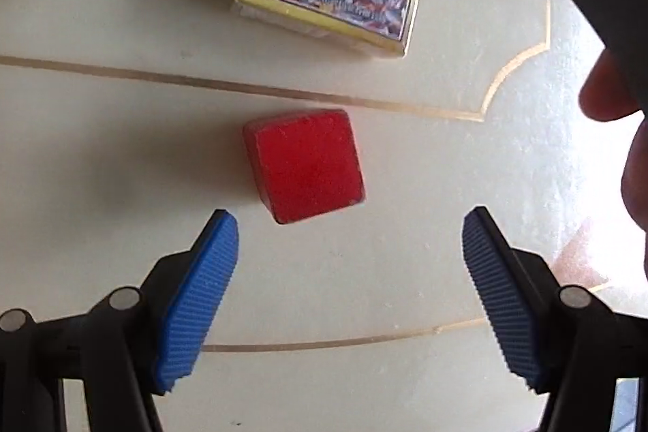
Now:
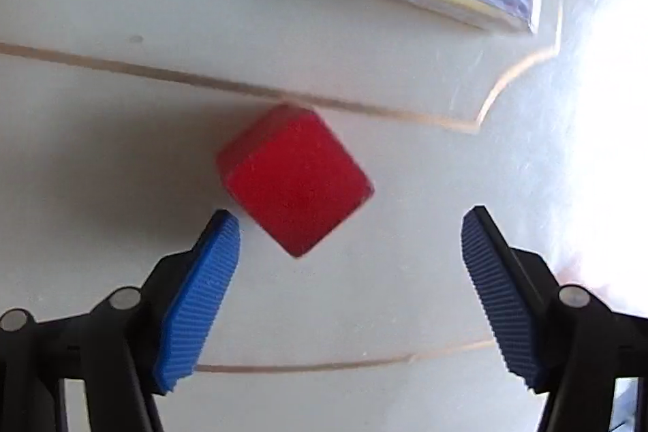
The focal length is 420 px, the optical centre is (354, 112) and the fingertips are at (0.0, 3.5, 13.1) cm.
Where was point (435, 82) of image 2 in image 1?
[440, 78]
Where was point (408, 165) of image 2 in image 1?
[421, 152]
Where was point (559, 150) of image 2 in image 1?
[557, 134]
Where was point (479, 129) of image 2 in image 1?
[483, 118]
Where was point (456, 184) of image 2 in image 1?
[465, 167]
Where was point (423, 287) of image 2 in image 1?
[440, 261]
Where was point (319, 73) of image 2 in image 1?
[331, 75]
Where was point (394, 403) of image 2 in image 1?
[421, 376]
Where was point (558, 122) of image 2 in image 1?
[554, 109]
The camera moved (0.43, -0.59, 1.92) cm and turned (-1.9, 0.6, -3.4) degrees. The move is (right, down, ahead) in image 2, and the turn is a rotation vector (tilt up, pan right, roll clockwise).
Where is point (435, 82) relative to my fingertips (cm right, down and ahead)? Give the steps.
Same point in image 1: (440, 78)
Lens distortion: small
Corrected for the turn = (440, 78) rotated by (1.9, -0.6, 3.4) degrees = (438, 69)
Disparity in y = 69 − 82 = -13 px
Pixels from centre = 69 − 112 = -43 px
Depth = (focal length × move down − pixels from centre × move ahead) ÷ disparity = (420 × (-0.59) − (-43) × 1.92) ÷ (-13) = (-247.8 − (-82.56)) ÷ (-13) = -165.24 ÷ (-13) = 12.7 cm
Right of the camera = (x − centre x) × depth ÷ focal length = (435 − 354) × 12.7 ÷ 420 = 2.4 cm
Down from the camera = (y − centre y) × depth ÷ focal length = (82 − 112) × 12.7 ÷ 420 = -0.9 cm
Offset = (right, down, depth) − fingertips = (2.4, -0.9, 12.7) − (0.0, 3.5, 13.1) = (2.4, -4.4, -0.4) cm
Between the fingers? no
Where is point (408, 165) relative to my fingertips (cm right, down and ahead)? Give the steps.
Same point in image 1: (421, 152)
Lens distortion: small
Corrected for the turn = (421, 152) rotated by (1.9, -0.6, 3.4) degrees = (414, 142)
Disparity in y = 142 − 165 = -23 px
Pixels from centre = 142 − 112 = 30 px
Depth = (focal length × move down − pixels from centre × move ahead) ÷ disparity = (420 × (-0.59) − 30 × 1.92) ÷ (-23) = (-247.8 − 57.6) ÷ (-23) = -305.4 ÷ (-23) = 13.3 cm
Right of the camera = (x − centre x) × depth ÷ focal length = (408 − 354) × 13.3 ÷ 420 = 1.7 cm
Down from the camera = (y − centre y) × depth ÷ focal length = (165 − 112) × 13.3 ÷ 420 = 1.7 cm
Offset = (right, down, depth) − fingertips = (1.7, 1.7, 13.3) − (0.0, 3.5, 13.1) = (1.7, -1.8, 0.2) cm
Between the fingers? maybe
